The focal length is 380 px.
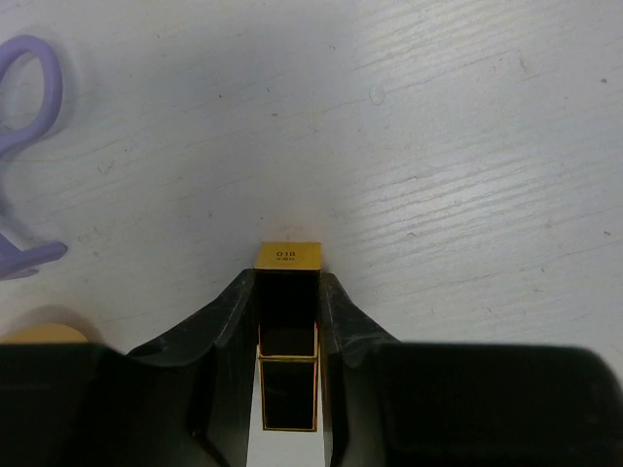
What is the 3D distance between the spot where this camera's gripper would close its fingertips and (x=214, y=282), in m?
0.031

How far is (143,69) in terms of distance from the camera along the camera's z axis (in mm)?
124

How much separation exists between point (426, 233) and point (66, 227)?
138mm

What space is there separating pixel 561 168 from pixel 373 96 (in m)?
0.070

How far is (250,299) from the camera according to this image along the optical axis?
115 mm

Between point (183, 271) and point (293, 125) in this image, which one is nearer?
point (293, 125)

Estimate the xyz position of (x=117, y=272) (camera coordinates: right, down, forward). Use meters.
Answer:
(-0.076, 0.014, 0.154)

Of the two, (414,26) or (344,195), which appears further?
(344,195)

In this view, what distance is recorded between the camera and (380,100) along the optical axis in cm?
12.5

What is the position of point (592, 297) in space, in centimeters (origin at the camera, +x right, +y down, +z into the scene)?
(11.4, 2.4, 15.0)

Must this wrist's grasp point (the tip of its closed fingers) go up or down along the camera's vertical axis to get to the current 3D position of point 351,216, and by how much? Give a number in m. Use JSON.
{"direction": "up", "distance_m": 0.024}

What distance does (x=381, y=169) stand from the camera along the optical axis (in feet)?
0.440

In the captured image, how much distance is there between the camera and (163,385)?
0.156ft

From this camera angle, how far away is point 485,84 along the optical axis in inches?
4.81

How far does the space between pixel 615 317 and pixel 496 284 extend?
52mm

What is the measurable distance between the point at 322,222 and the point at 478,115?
0.210ft

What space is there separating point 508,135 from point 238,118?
9.1 centimetres

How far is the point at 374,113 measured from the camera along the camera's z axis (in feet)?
0.417

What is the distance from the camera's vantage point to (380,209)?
14.0cm

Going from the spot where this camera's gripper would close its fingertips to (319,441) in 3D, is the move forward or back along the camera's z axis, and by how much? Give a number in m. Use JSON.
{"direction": "forward", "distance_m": 0.035}

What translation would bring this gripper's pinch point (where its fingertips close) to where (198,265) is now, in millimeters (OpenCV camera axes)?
(-37, -6, 2)

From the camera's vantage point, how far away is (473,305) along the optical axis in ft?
0.503

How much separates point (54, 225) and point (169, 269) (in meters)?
0.047

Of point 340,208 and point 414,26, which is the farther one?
point 340,208

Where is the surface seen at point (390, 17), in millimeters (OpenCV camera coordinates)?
(27, -67, 116)
